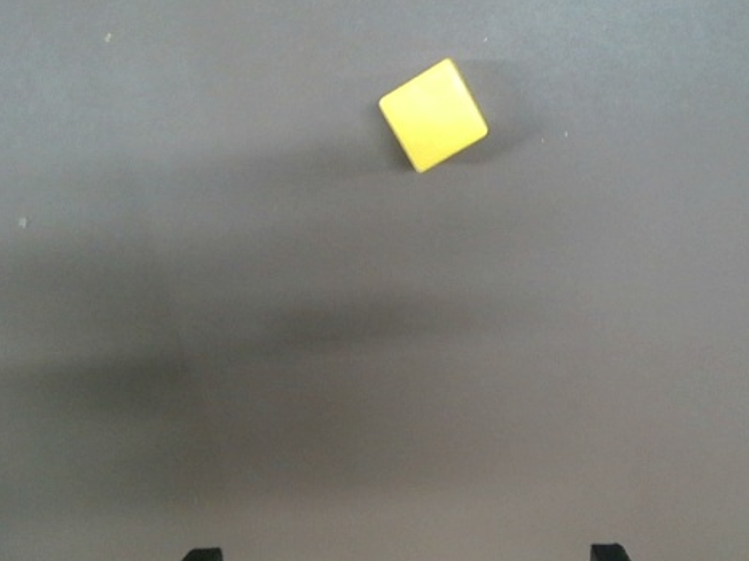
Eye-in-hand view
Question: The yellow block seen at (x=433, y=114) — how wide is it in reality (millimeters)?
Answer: roughly 51 mm

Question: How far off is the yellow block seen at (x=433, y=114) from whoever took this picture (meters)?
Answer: roughly 0.380 m

